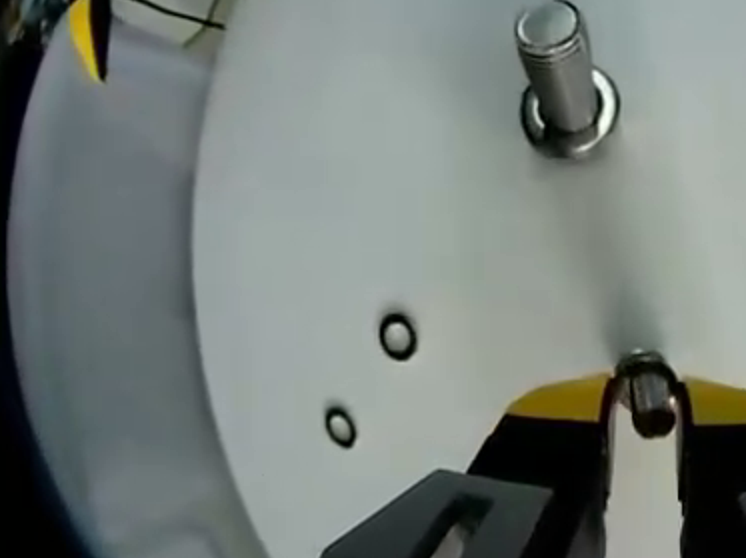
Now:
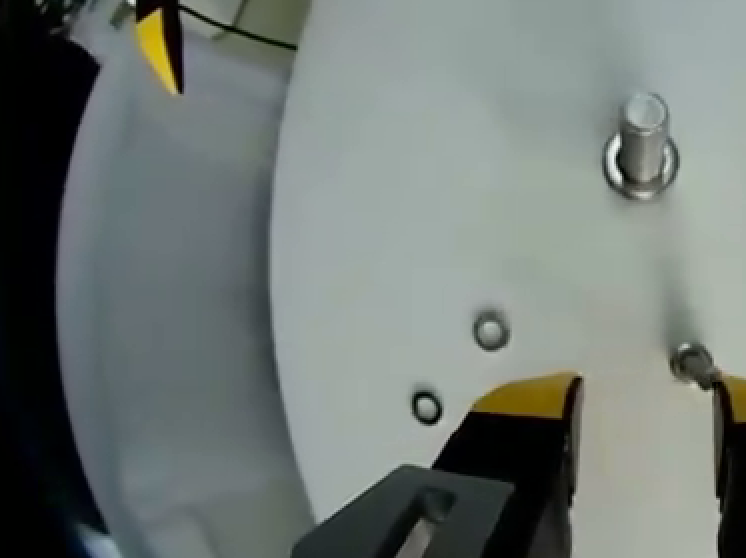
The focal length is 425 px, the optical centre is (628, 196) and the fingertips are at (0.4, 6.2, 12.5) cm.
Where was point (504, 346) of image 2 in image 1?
[413, 352]
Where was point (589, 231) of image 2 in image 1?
[511, 204]
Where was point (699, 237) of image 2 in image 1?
[652, 207]
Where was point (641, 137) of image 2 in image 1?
[549, 64]
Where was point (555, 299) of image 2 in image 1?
[470, 291]
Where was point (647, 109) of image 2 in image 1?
[544, 19]
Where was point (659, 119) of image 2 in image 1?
[563, 32]
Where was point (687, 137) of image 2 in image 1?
[640, 91]
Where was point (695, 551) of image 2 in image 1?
[662, 552]
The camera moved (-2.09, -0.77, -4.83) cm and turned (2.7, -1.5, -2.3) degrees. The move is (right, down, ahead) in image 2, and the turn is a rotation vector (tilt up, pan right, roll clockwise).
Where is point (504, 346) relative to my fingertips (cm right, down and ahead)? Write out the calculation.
Same point in image 1: (413, 352)
Lens distortion: too large to triangulate
Depth ≈ 19.0 cm
Right of the camera ≈ -6.0 cm
Down from the camera ≈ 7.2 cm
From the fingertips = (right, down, depth) - fingertips = (-6.0, 7.2, 19.0) - (0.4, 6.2, 12.5) = (-6.4, 1.0, 6.5) cm
Would closing now pinch that exact spot? no
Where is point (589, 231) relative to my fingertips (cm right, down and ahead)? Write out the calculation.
Same point in image 1: (511, 204)
Lens distortion: small
Without the rotation = (511, 204) rotated by (-2.7, 1.5, 2.3) degrees = (522, 219)
Parallax in x = 522 - 589 = -67 px
Pixels from centre = 522 - 628 = -106 px
Depth = (focal length × move right - pixels from centre × move ahead) / parallax = (425 × (-2.09) - (-106) × (-4.83)) / (-67) = (-888.25 - 511.98) / (-67) = -1400.23 / (-67) = 20.9 cm
Right of the camera = (x - centre x) × depth / focal length = (589 - 628) × 20.9 / 425 = -1.9 cm
Down from the camera = (y - centre y) × depth / focal length = (231 - 196) × 20.9 / 425 = 1.7 cm
From the fingertips = (right, down, depth) - fingertips = (-1.9, 1.7, 20.9) - (0.4, 6.2, 12.5) = (-2.3, -4.5, 8.4) cm
Would closing now pinch that exact spot? no
